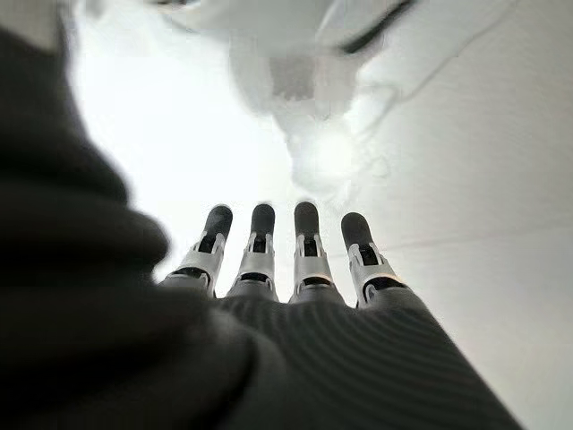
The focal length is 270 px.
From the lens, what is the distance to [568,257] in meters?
0.255
